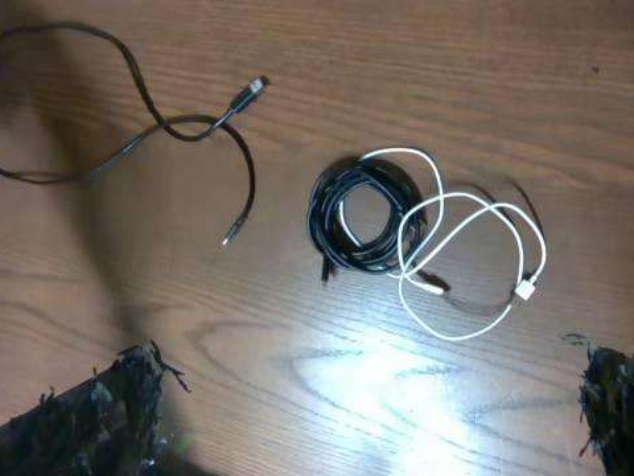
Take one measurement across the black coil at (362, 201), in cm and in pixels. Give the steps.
Physical size: about 10.5 cm
Endpoints: (357, 161), (371, 273)
Size in the image = sqrt((371 - 357)^2 + (273 - 161)^2) = 113 px
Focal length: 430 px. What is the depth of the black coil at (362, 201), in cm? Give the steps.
Depth = focal length * physical size / size in the image = 430 * 10.5 / 113 = 40.0 cm
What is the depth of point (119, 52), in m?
0.465
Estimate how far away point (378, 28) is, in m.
0.391
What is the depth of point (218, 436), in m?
0.479
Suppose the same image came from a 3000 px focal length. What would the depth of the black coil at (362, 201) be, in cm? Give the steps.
Depth = focal length * physical size / size in the image = 3000 * 10.5 / 113 = 278.8 cm
